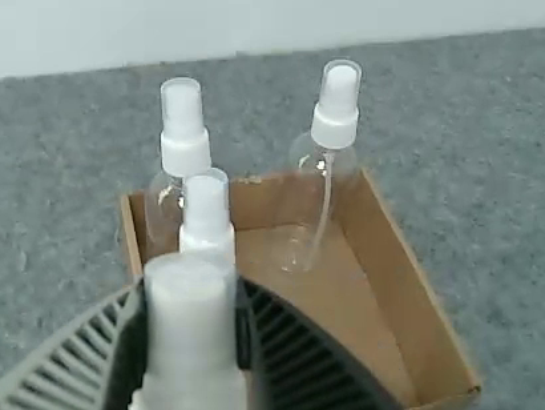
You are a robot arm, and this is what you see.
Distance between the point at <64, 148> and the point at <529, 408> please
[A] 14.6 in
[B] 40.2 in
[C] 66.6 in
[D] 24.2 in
A
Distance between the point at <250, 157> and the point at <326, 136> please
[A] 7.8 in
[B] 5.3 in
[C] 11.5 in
B
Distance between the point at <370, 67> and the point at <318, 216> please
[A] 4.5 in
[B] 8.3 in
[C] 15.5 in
B
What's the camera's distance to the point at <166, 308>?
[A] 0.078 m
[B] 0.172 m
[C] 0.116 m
C
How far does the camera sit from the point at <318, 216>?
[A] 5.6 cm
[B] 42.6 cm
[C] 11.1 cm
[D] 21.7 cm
B
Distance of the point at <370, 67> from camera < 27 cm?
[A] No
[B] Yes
A
